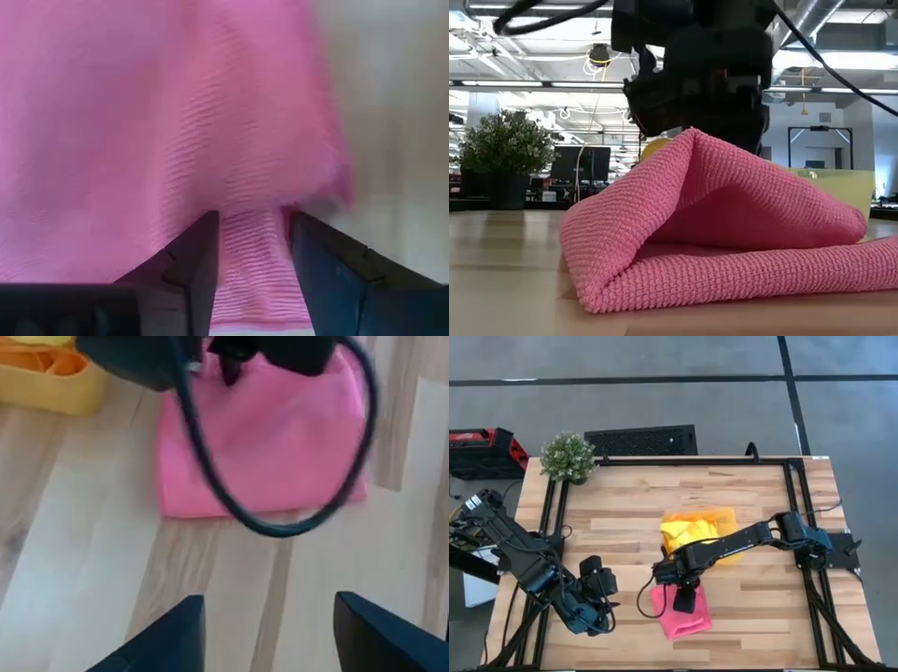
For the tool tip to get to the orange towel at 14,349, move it 14.7 cm left, 7.3 cm up and 20.7 cm forward.
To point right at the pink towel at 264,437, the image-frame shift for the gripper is up.
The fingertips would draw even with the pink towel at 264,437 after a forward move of 25.0 cm.
